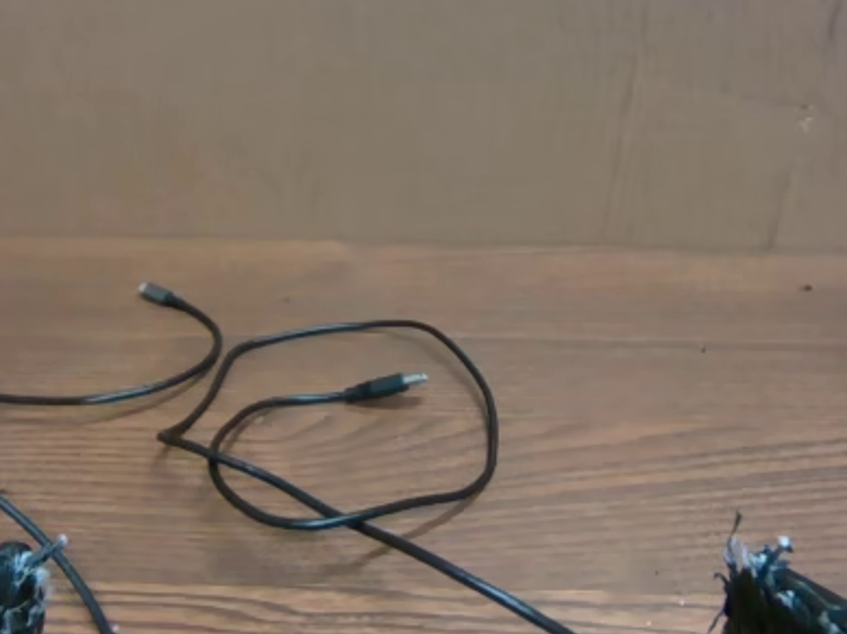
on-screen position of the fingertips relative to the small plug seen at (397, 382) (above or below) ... Below.
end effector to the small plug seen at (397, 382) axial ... 29.3 centimetres.
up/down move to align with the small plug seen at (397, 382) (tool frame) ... Down by 13.6 centimetres.
